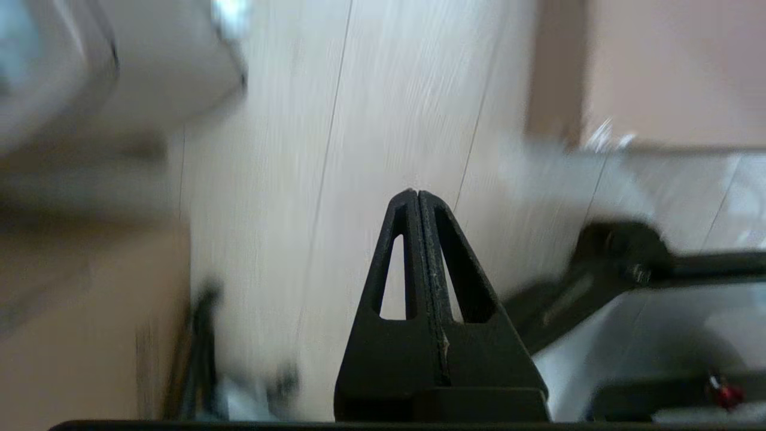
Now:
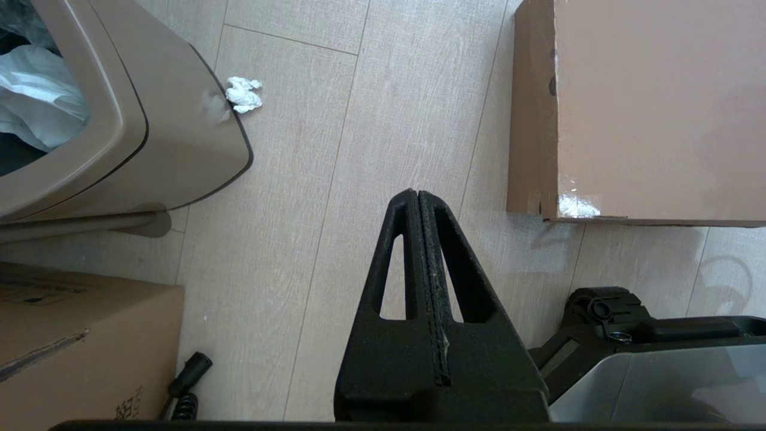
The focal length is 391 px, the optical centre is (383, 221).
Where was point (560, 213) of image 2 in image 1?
[583, 141]
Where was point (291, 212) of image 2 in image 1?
[292, 141]
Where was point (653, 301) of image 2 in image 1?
[673, 229]
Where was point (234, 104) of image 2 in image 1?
[221, 19]
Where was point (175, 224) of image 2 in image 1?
[171, 154]
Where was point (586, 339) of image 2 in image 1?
[601, 274]
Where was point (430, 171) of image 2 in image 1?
[442, 91]
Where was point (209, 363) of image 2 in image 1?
[221, 294]
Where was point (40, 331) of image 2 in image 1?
[45, 273]
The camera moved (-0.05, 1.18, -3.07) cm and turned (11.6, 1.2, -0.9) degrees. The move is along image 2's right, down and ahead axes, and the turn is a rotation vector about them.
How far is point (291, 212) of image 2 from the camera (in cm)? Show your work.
In image 1: (292, 141)
Lens distortion: small
Without the rotation = (292, 141) rotated by (-11.6, -1.2, 0.9) degrees = (286, 220)
Disparity in y = 220 − 212 = 8 px, too small to triangulate
Estimated depth ≈ 64.3 cm
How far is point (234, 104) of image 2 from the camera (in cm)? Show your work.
In image 1: (221, 19)
Lens distortion: small
Without the rotation = (221, 19) rotated by (-11.6, -1.2, 0.9) degrees = (227, 107)
Disparity in x = 227 − 234 = -7 px, too small to triangulate
Estimated depth ≈ 60.0 cm
